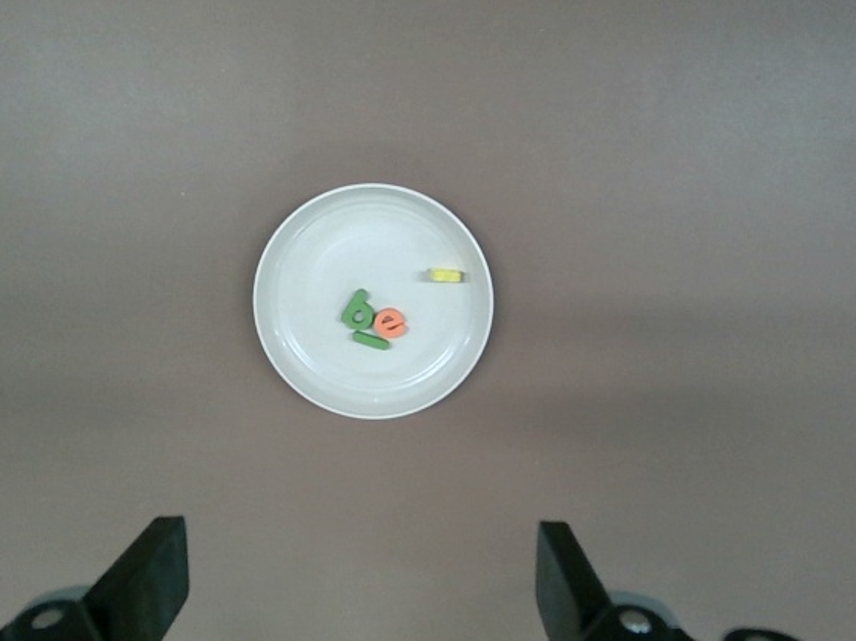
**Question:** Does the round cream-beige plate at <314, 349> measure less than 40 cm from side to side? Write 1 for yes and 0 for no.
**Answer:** 1

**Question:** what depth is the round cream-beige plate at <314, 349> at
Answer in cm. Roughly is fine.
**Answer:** 52

